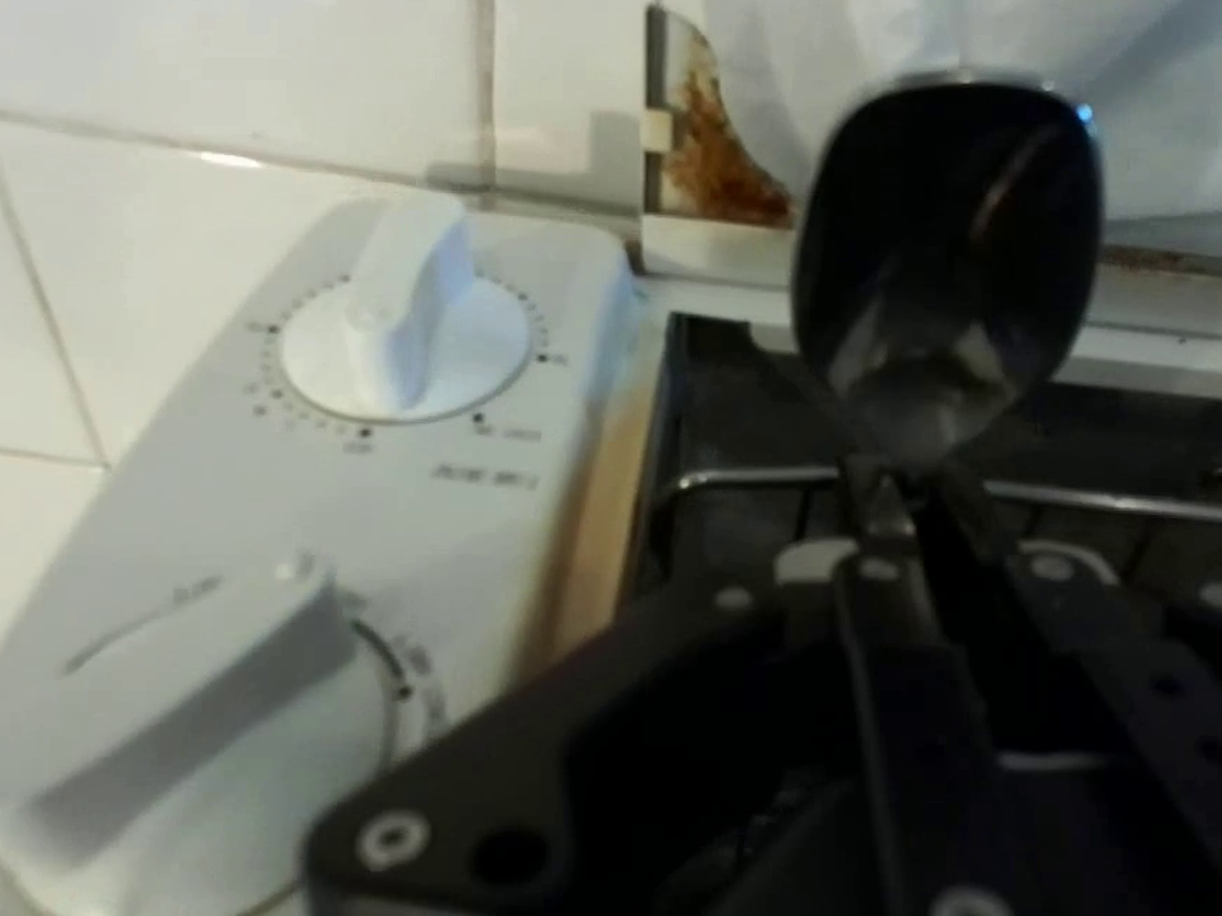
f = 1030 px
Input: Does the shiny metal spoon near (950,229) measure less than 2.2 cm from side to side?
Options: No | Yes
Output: No
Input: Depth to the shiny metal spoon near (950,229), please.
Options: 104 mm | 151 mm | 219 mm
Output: 151 mm
